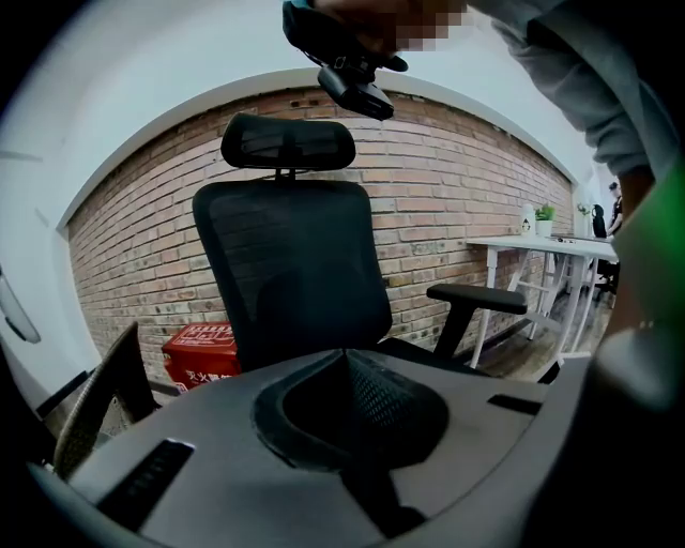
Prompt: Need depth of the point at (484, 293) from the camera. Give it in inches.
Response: 12.2 inches

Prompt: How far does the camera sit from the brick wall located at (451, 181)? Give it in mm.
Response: 614 millimetres

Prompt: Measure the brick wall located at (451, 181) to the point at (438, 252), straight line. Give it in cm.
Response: 34.9 centimetres

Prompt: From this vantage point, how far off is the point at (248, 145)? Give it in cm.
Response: 30.4 centimetres

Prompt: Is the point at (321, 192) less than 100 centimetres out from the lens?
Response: Yes

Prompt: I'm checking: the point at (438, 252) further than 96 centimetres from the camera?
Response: No

